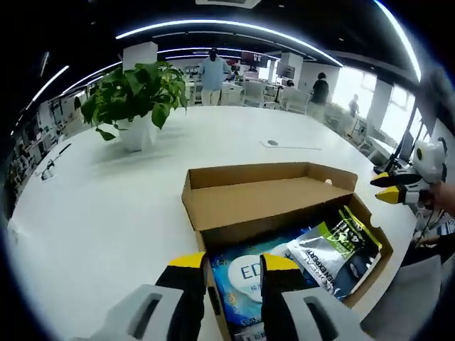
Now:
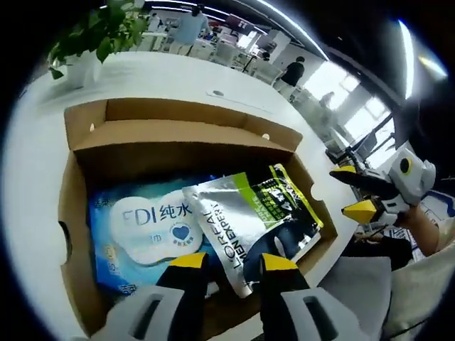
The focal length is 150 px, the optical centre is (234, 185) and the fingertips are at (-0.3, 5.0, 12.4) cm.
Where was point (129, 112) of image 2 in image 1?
[211, 180]
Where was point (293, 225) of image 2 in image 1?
[361, 252]
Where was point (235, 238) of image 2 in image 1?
[326, 270]
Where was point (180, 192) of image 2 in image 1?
[283, 246]
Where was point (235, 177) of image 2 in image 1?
[319, 228]
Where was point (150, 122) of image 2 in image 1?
[234, 189]
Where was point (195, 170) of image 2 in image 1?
[289, 227]
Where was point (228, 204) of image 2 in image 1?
[318, 248]
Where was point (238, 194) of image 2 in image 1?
[322, 239]
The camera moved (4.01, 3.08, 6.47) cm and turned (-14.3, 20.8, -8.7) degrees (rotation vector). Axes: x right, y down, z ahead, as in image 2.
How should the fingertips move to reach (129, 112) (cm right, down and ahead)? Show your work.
Same point in image 1: (211, 180)
Lens distortion: too large to triangulate
Depth by eye ≈ 18.2 cm
Right of the camera ≈ -17.6 cm
Down from the camera ≈ -12.2 cm
From the fingertips = (right, down, depth) − fingertips = (-17.6, -12.2, 18.2) − (-0.3, 5.0, 12.4) = (-17.3, -17.2, 5.8) cm
Between the fingers? no
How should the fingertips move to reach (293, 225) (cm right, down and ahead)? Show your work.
Same point in image 1: (361, 252)
Lens distortion: too large to triangulate
Depth by eye ≈ 16.6 cm
Right of the camera ≈ 7.1 cm
Down from the camera ≈ 4.8 cm
From the fingertips = (right, down, depth) − fingertips = (7.1, 4.8, 16.6) − (-0.3, 5.0, 12.4) = (7.4, -0.2, 4.2) cm
Between the fingers? no
